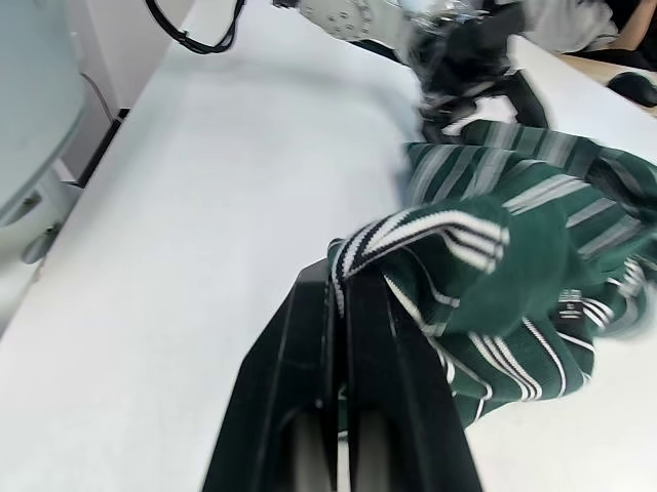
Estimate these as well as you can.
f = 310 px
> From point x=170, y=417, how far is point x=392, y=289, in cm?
It's about 12.1cm.
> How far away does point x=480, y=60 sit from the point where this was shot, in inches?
9.0in.
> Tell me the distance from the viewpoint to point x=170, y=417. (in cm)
13.3cm or so.
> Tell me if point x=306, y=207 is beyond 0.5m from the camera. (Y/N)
N
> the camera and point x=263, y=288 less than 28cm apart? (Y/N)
Y
